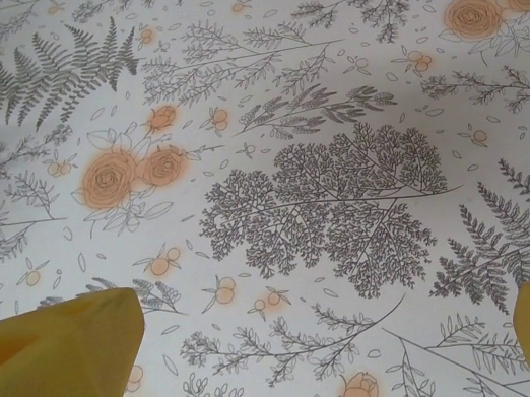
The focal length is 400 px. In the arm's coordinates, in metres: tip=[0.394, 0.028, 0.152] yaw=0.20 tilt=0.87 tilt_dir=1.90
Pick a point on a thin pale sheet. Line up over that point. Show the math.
Thin pale sheet: pixel (322, 130)
Going straight down, the gripper lands at: (367, 318)
Gap right in the picture ≈ -0.022 m
Gap up in the picture ≈ 0.117 m
Picture right, in the arm's axes = (cos(yaw), sin(yaw)) = (cos(0.20), sin(0.20)) = (0.980, 0.199)
Picture up, in the arm's axes = (-sin(yaw), cos(yaw)) = (-0.199, 0.980)
Move = gap right × picture right + gap up × picture up = -0.022 × (0.980, 0.199) + 0.117 × (-0.199, 0.980) = (-0.045, 0.110) m
Target = tip + move = (0.394, 0.028) + (-0.045, 0.110) = (0.349, 0.138) m
Length of the move = √((-0.045)² + 0.110²) = 0.119 m
Lined up already (within 0.02 m)? 0.119 ≥ 0.02, so no
